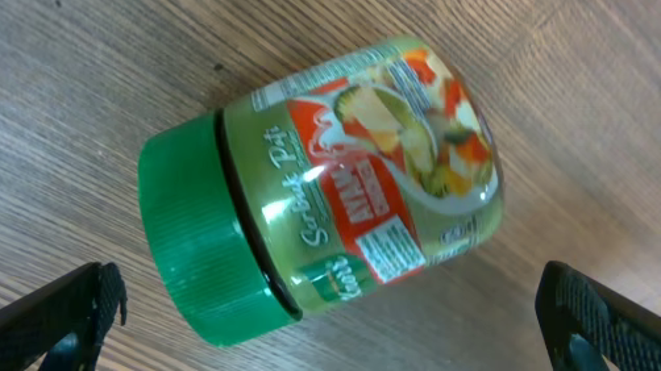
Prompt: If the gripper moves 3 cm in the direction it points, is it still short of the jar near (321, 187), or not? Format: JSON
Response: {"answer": false}

